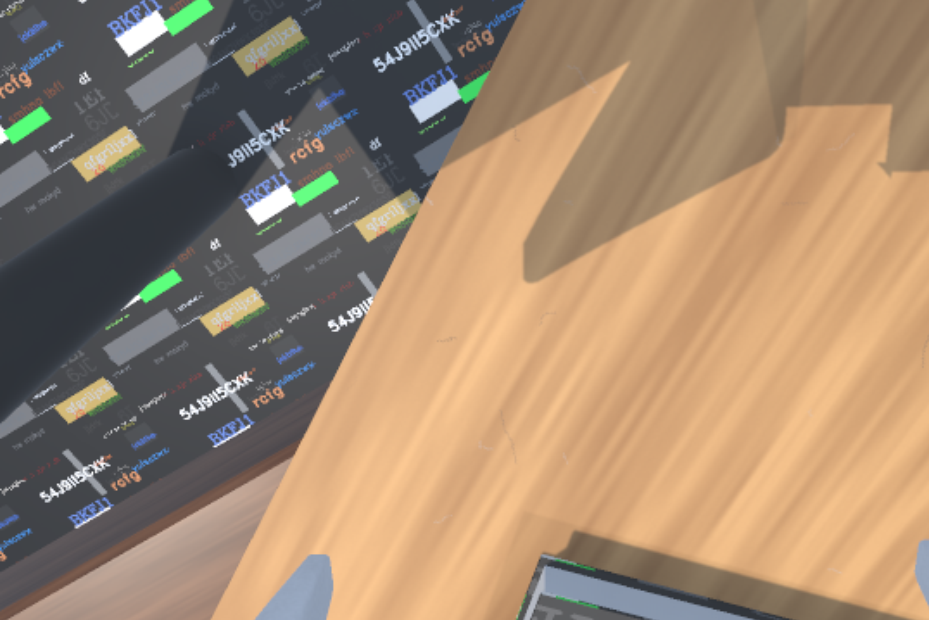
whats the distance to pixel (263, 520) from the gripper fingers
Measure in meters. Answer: about 0.099 m
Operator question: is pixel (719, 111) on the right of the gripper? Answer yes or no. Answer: yes
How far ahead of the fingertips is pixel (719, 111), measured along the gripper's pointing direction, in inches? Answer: about 2.3 in
